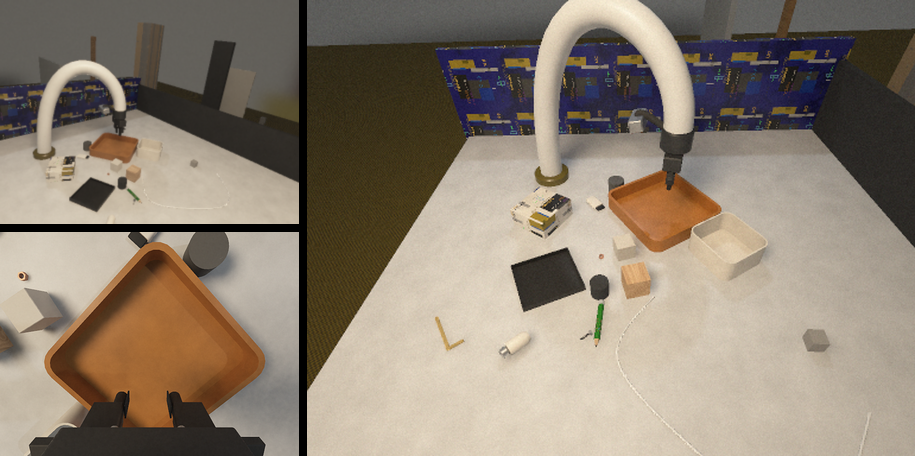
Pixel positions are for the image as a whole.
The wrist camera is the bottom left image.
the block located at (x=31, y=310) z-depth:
17.1cm
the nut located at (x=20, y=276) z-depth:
19.7cm
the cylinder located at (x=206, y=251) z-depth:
15.2cm
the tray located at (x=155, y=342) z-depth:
20.7cm
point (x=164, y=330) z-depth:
20.3cm
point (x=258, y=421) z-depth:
22.8cm
